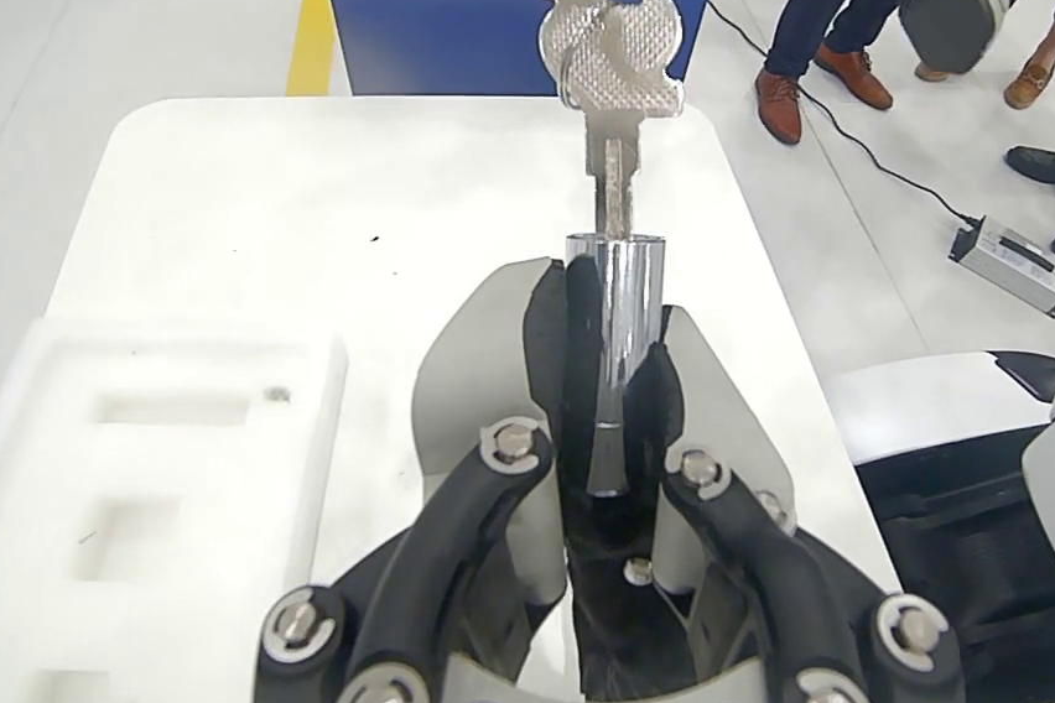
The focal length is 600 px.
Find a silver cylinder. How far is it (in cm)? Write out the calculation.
Location: (628, 266)
Edge pixels: (615, 238), (615, 494)
Size in the image = 494 - 238 = 256 px
Actual size ≈ 4.5 cm
Distance from the camera = focal length * actual size / size in the image = 600 * 4.5 / 256 = 10.5 cm
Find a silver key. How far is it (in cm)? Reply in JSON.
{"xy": [607, 52], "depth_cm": 11.2}
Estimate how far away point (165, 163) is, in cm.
52.3
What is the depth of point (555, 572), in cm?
9.4
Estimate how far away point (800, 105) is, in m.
1.763
